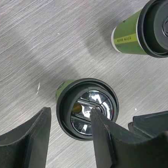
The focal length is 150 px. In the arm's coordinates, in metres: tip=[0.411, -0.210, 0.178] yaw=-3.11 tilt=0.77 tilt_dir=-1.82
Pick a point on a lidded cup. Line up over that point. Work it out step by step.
Lidded cup: at (83, 110)
Going straight down, the gripper lands at: (62, 101)
Error right in the image ≈ 0.027 m
Error up in the image ≈ -0.012 m
Image right, in the arm's axes = (cos(yaw), sin(yaw)) = (cos(-3.11), sin(-3.11)) = (-1.000, -0.032)
Image up, in the arm's axes = (-sin(yaw), cos(yaw)) = (0.032, -1.000)
Move = error right · image right + error up · image up = 0.027 · (-1.000, -0.032) + (-0.012) · (0.032, -1.000) = (-0.027, 0.011) m
New position = tip + move = (0.411, -0.210) + (-0.027, 0.011) = (0.384, -0.199) m
Length of the move = √((-0.027)² + 0.011²) = 0.029 m
Lined up to begin with (within 0.02 m)? 0.029 ≥ 0.02, so no
